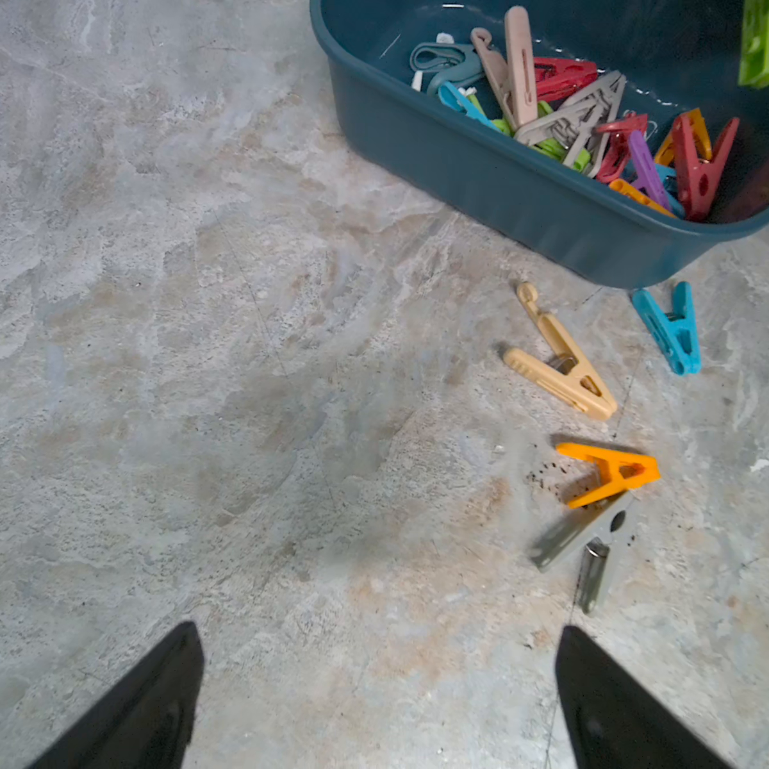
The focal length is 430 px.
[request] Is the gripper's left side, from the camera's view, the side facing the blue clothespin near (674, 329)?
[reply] no
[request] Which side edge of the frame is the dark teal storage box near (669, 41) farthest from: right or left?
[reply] left
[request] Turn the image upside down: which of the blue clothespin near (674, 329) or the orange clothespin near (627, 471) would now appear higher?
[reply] the orange clothespin
